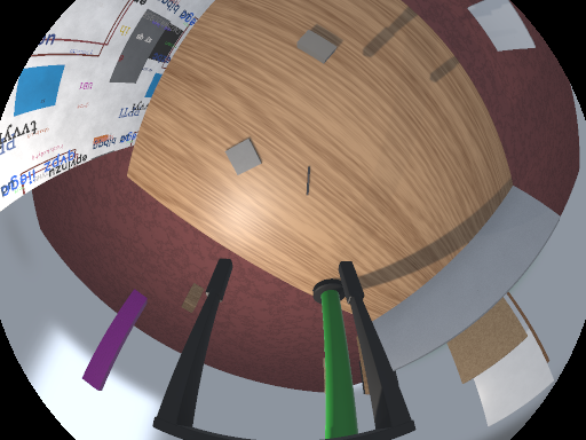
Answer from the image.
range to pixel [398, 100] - 0.263 m
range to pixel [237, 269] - 1.501 m
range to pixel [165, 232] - 1.357 m
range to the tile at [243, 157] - 0.326 m
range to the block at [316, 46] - 0.211 m
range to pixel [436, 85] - 0.234 m
